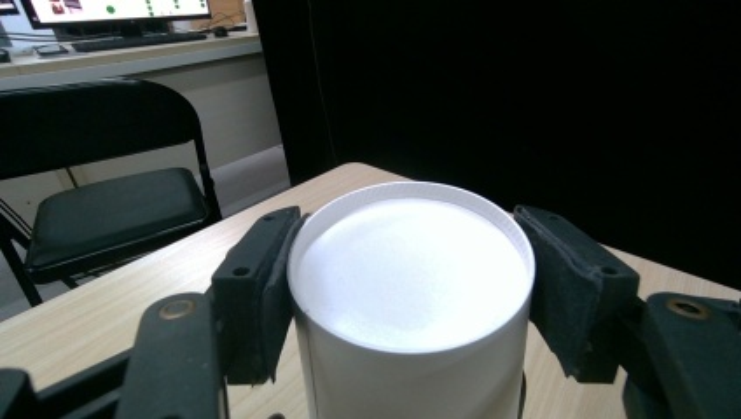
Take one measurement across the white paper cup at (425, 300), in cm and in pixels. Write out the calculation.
Real size ≈ 4.7 cm
Endpoints: (294, 300), (528, 300)
Apparent size = 528 - 294 = 234 px
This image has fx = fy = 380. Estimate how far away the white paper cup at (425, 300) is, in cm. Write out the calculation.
Depth = focal length × real size / apparent size = 380 × 4.7 / 234 = 7.6 cm
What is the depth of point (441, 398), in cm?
7.2
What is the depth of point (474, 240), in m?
0.091
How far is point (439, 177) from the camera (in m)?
1.332
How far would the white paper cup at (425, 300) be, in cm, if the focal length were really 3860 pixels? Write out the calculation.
Depth = focal length × real size / apparent size = 3860 × 4.7 / 234 = 77.5 cm
